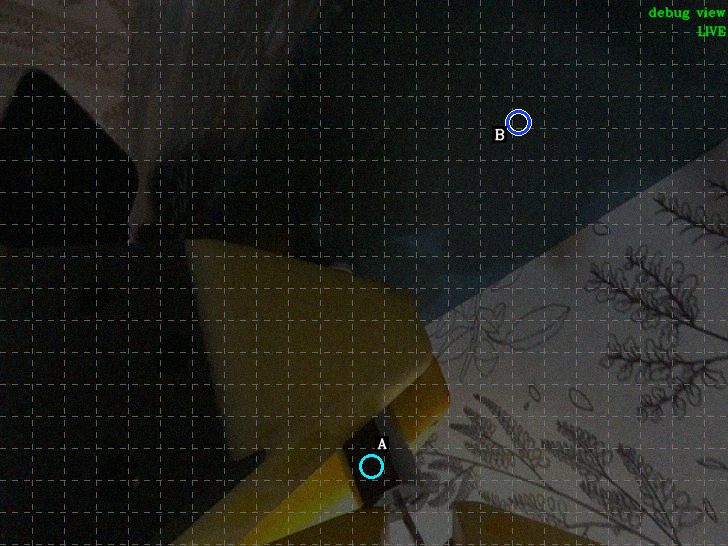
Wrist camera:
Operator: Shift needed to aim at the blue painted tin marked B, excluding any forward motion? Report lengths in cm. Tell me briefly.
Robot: 1 cm to the right and 7 cm up.
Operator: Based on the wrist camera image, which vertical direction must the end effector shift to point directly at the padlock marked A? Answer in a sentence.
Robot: It has to go up to point at the padlock marked A.
